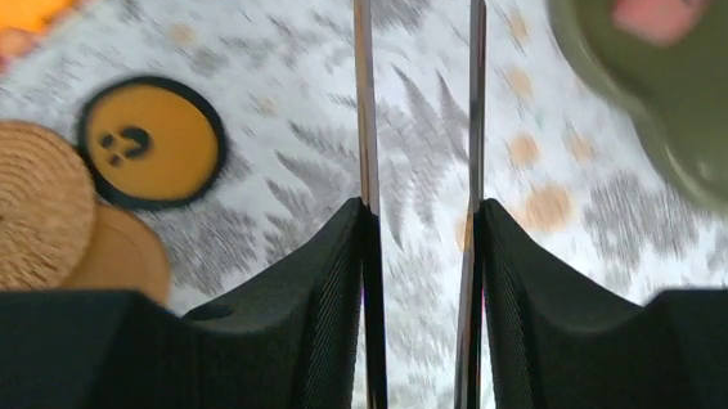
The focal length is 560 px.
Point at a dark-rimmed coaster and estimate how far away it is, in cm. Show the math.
Position in the image: (149, 127)
Edges: (89, 168), (219, 116)
Apparent size = sqrt((219 - 89)^2 + (168 - 116)^2) = 140 px
True size: about 8.2 cm
Depth = focal length * true size / apparent size = 560 * 8.2 / 140 = 32.8 cm
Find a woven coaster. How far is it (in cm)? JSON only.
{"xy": [1, 205], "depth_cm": 31.2}
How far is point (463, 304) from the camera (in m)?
0.343
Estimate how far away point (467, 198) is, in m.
0.345
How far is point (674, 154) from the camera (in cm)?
34.4
